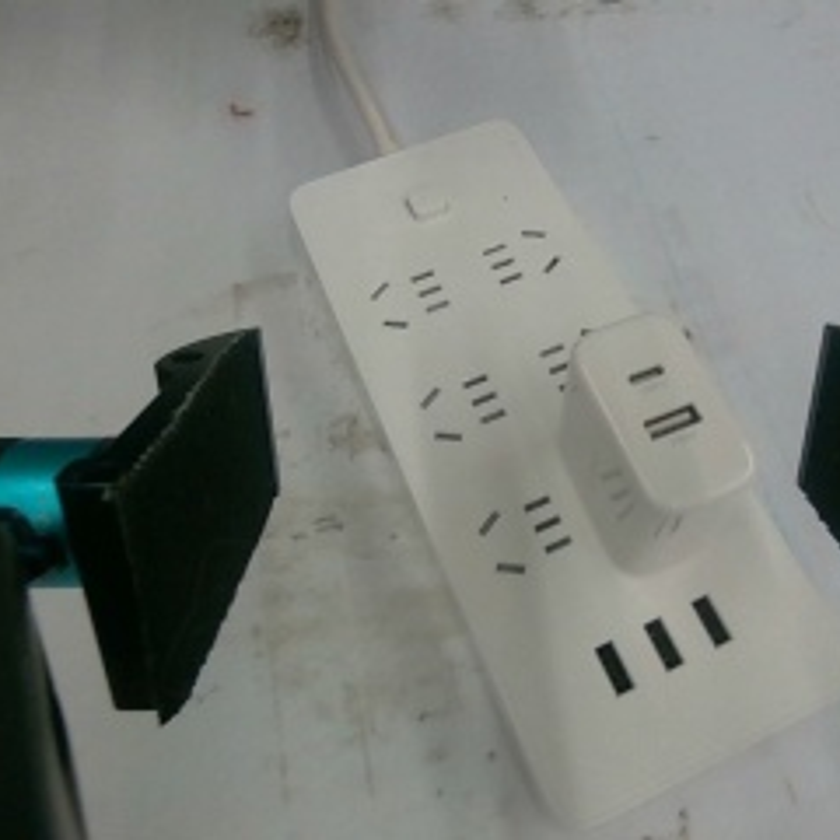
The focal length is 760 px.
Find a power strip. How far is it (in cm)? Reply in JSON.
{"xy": [656, 631], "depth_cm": 19.2}
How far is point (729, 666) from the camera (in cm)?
18.8
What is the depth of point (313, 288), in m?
0.28
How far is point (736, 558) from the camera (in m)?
0.20
